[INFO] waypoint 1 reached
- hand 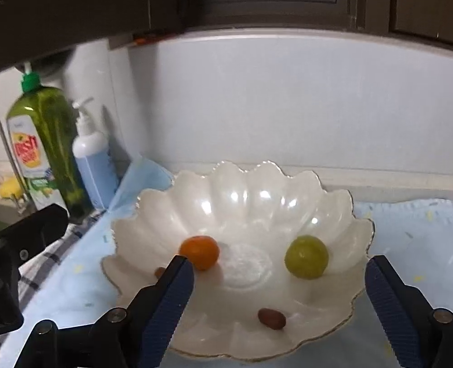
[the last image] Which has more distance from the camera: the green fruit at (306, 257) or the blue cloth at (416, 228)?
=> the blue cloth
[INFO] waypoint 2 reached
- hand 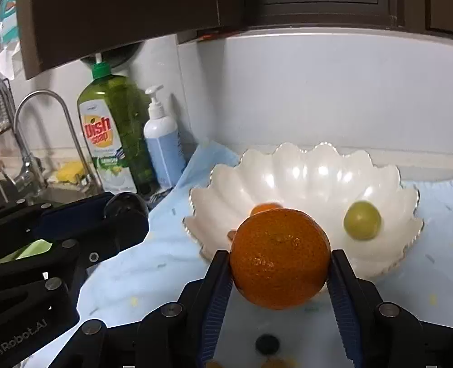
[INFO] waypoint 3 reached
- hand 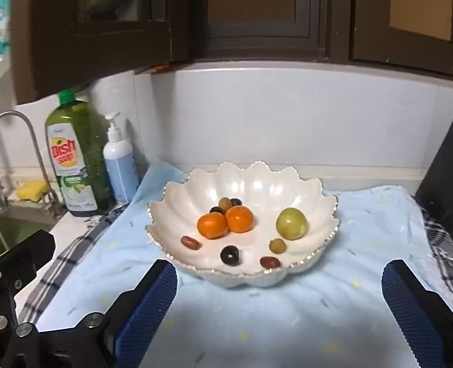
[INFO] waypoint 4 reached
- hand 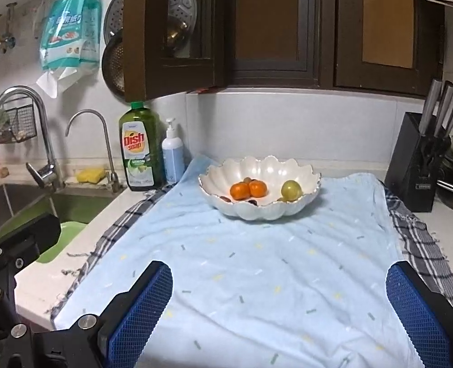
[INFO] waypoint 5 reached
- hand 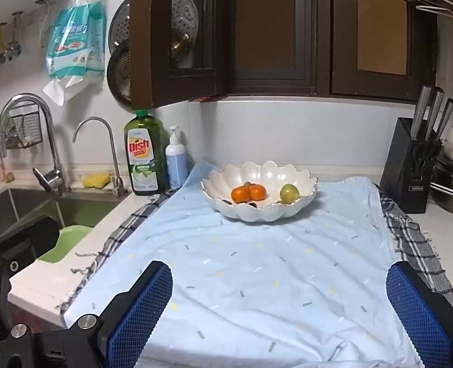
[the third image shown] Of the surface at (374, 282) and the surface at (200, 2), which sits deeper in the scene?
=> the surface at (200, 2)
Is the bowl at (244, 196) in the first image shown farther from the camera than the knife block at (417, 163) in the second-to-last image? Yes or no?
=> no
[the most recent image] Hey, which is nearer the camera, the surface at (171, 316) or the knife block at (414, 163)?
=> the surface at (171, 316)
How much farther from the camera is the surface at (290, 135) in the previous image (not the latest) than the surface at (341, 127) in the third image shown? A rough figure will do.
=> 27 centimetres
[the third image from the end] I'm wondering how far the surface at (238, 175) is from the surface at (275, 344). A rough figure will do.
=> 32 centimetres
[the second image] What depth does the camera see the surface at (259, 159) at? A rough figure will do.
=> 44 centimetres
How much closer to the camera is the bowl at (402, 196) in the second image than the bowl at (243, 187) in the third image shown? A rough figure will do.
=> 23 centimetres
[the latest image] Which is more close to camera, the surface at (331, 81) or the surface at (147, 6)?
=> the surface at (147, 6)
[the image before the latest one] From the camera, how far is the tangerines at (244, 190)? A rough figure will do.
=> 66 centimetres
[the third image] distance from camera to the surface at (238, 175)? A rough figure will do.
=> 53 centimetres
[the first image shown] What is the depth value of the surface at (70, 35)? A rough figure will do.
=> 22 centimetres
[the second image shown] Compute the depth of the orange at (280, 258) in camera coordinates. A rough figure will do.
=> 10 centimetres
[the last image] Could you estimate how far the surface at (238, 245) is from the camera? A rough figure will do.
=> 55 centimetres
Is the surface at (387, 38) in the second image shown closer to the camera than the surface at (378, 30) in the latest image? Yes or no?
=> yes
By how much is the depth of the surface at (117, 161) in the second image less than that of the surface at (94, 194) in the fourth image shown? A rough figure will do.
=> 36 centimetres
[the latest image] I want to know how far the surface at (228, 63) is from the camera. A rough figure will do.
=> 87 centimetres
